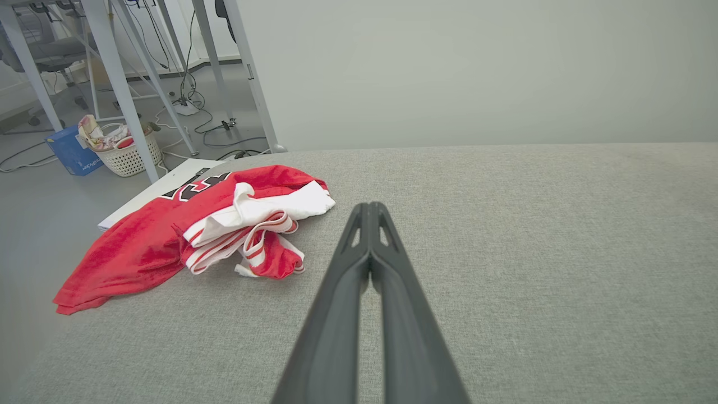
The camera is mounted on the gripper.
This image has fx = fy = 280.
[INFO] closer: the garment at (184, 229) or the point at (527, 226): garment at (184, 229)
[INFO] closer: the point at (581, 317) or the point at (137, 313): point at (581, 317)
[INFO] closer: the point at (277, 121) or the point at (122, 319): point at (122, 319)
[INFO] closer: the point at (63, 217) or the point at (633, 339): point at (633, 339)
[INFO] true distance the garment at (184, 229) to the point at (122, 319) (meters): 0.113
